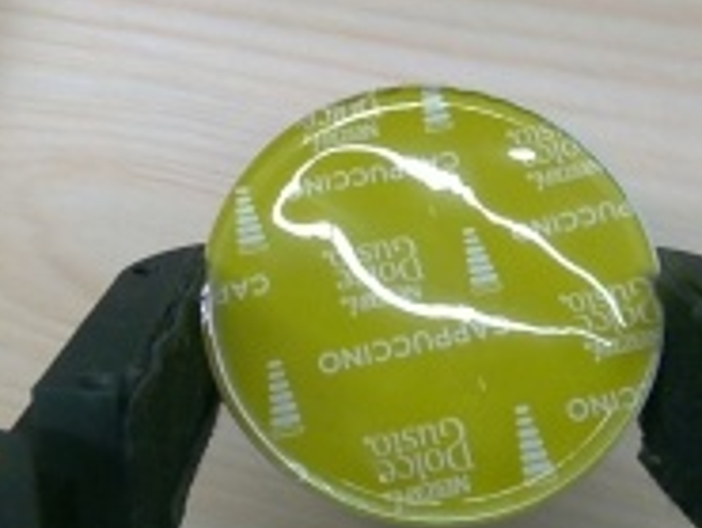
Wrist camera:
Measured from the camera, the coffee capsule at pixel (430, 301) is 8 cm away.
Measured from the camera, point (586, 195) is 8 cm away.
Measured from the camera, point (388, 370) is 8 cm away.
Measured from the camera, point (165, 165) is 17 cm away.
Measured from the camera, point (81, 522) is 7 cm away.
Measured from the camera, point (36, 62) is 18 cm away.
